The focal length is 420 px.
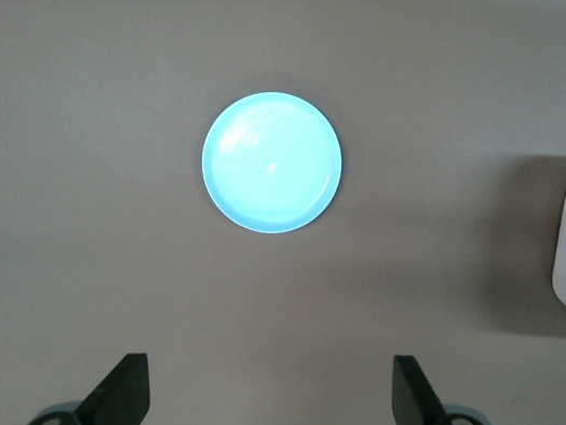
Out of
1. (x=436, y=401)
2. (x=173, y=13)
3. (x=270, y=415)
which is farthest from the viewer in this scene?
(x=270, y=415)

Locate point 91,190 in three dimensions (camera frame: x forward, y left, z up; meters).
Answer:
(0.587, 0.267, 0.031)

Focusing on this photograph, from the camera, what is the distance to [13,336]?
2.022 feet

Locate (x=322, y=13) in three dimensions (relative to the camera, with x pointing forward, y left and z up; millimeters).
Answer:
(548, -52, 262)

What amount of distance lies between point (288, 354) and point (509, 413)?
1.137 feet

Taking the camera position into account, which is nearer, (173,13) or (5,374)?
(173,13)

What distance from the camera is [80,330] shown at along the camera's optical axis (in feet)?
2.01

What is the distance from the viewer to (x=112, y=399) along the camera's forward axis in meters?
0.12

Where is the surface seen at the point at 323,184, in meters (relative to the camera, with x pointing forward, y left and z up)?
(0.566, -0.056, 0.038)

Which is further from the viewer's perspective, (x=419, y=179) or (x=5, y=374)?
(x=5, y=374)

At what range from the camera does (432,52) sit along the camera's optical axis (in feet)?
1.80

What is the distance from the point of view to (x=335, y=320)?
0.59 m

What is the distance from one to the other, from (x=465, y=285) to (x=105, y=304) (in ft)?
1.71

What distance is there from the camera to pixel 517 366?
593 mm

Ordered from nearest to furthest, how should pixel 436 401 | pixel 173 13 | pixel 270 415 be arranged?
1. pixel 436 401
2. pixel 173 13
3. pixel 270 415

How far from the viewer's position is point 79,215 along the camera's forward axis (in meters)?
0.59

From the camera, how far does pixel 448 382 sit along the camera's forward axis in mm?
600

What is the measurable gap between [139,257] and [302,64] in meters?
0.35

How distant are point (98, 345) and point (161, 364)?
9.5 cm

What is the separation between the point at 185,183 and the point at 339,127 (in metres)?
0.23

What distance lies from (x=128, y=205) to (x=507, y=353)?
58.8 cm

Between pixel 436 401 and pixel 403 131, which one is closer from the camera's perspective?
pixel 436 401

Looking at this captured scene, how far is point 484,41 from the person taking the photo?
21.41 inches
